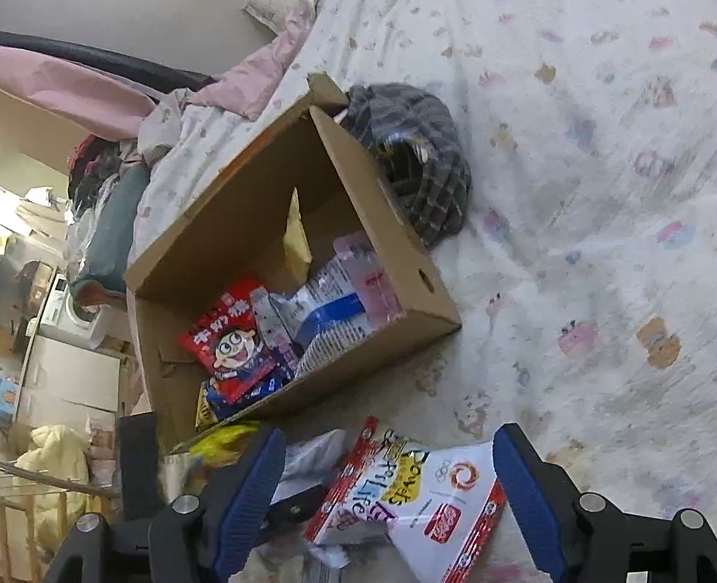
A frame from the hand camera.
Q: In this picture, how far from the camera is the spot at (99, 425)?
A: 189.1 centimeters
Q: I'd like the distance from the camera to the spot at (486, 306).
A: 25.0 centimeters
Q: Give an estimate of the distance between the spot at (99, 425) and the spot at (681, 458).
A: 270.9 centimeters
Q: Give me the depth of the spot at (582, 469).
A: 15.0 centimeters
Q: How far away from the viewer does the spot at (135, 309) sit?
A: 35.3 centimeters
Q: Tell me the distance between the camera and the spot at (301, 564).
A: 24.7 centimeters
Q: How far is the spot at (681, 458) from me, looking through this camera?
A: 10.6 centimeters
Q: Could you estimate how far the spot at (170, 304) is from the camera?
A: 39.5 centimeters
